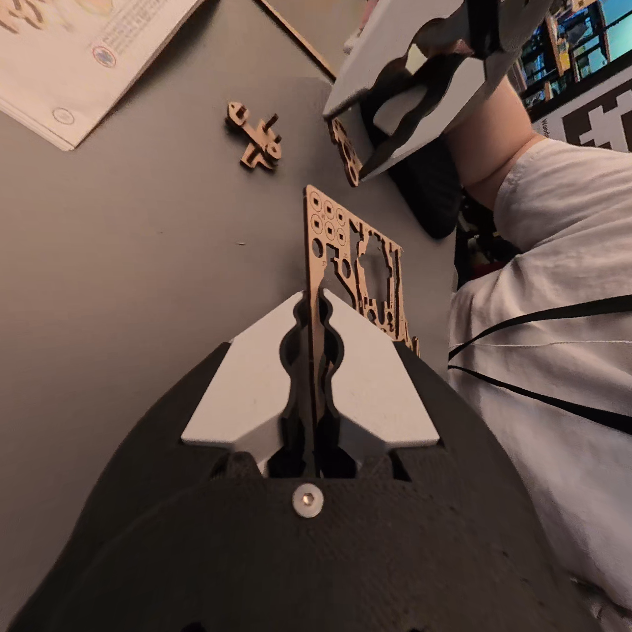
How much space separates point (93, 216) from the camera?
4.32 inches

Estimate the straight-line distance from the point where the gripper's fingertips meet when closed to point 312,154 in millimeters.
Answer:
118

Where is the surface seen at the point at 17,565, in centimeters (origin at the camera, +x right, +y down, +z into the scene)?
(-9.6, 8.0, 8.5)

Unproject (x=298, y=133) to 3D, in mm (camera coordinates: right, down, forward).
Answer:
(-13, -134, 194)

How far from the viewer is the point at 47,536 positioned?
0.09m

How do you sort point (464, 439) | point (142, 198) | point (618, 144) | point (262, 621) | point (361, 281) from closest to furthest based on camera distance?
point (262, 621)
point (464, 439)
point (142, 198)
point (361, 281)
point (618, 144)

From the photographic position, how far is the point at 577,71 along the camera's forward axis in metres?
3.55

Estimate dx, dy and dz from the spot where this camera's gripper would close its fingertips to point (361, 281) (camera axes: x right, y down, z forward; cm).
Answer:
(3.0, -0.8, 2.2)

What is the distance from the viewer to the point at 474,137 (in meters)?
0.33

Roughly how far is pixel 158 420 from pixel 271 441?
0.03m

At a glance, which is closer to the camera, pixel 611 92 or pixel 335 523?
pixel 335 523

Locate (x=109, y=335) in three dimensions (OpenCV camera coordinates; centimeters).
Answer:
(-8.4, 0.8, 10.8)

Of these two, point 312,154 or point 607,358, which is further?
point 607,358

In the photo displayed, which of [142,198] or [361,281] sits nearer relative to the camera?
[142,198]

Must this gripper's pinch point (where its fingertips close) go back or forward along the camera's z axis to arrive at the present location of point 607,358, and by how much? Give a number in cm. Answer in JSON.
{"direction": "forward", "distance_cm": 11.1}

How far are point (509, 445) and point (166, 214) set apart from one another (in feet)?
1.25

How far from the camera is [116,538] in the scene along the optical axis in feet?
0.16

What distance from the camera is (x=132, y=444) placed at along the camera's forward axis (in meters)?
0.06

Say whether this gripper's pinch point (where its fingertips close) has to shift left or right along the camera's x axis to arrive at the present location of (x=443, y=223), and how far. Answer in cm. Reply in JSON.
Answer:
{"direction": "right", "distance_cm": 14.4}

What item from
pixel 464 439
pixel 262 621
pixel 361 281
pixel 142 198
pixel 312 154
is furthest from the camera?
pixel 312 154

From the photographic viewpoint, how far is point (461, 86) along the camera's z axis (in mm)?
173

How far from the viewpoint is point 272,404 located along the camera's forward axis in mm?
73

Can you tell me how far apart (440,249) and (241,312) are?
27.9 centimetres

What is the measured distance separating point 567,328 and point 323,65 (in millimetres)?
354

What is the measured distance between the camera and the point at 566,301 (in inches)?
11.57

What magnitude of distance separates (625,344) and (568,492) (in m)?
0.15

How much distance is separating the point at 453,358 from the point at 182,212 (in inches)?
14.15
